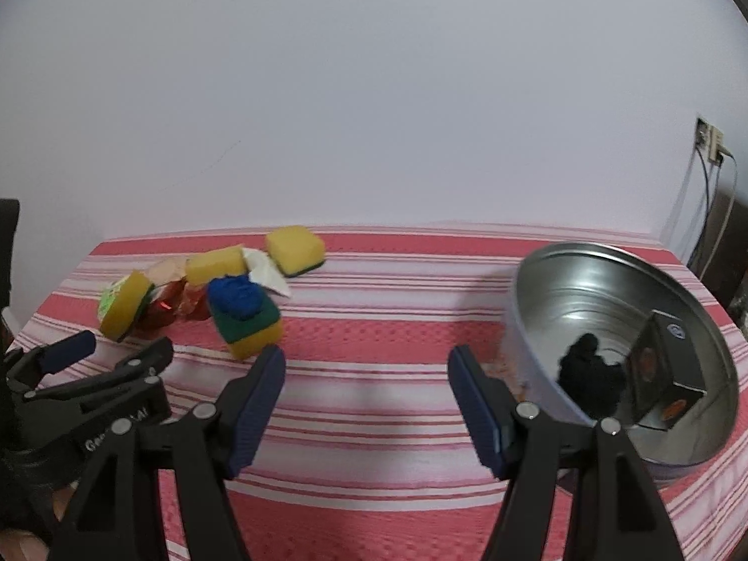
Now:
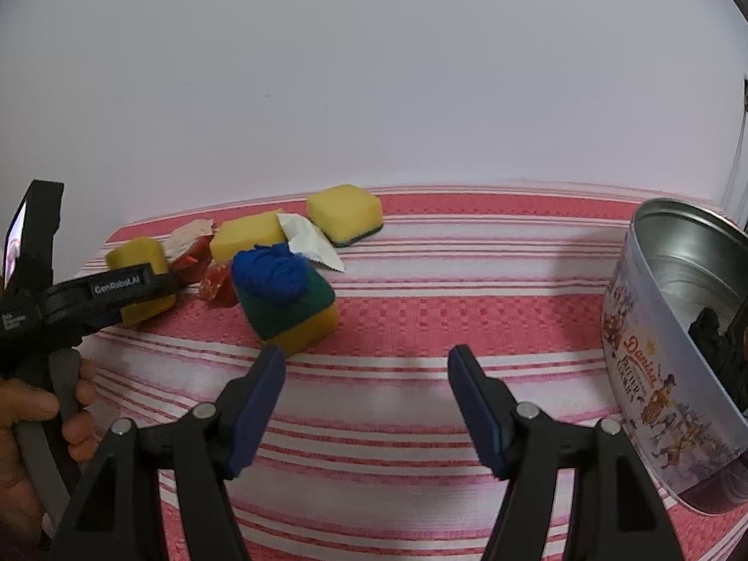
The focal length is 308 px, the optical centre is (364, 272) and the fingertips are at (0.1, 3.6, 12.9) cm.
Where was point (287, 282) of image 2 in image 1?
[247, 303]
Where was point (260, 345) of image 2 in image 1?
[226, 349]
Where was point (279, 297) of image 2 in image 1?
[240, 314]
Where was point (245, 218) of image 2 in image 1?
[216, 251]
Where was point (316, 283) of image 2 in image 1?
[267, 305]
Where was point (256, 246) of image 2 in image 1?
[226, 275]
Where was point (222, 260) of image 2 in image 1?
[196, 282]
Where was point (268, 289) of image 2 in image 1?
[233, 307]
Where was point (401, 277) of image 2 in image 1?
[333, 303]
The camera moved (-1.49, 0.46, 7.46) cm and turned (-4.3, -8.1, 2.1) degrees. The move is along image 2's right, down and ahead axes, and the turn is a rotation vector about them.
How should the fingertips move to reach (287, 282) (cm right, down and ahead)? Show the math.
In image 1: (247, 303)
Lens distortion: small
Corrected for the turn = (247, 303) rotated by (4.3, 8.1, -2.1) degrees = (296, 282)
Shift in x = 296 − 287 = 9 px, too small to triangulate
Estimated depth ≈ 17.3 cm
Right of the camera = (x − centre x) × depth / focal length = (287 − 364) × 17.3 / 308 = -4.3 cm
Down from the camera = (y − centre y) × depth / focal length = (282 − 272) × 17.3 / 308 = 0.6 cm
Offset = (right, down, depth) − fingertips = (-4.3, 0.6, 17.3) − (0.1, 3.6, 12.9) = (-4.4, -3.0, 4.4) cm
Between the fingers? no
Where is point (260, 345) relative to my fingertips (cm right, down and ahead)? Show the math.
In image 1: (226, 349)
Lens distortion: too large to triangulate
Estimated depth ≈ 19.6 cm
Right of the camera ≈ -7.0 cm
Down from the camera ≈ 5.0 cm
Offset = (right, down, depth) − fingertips = (-7.0, 5.0, 19.6) − (0.1, 3.6, 12.9) = (-7.1, 1.4, 6.7) cm
Between the fingers? no
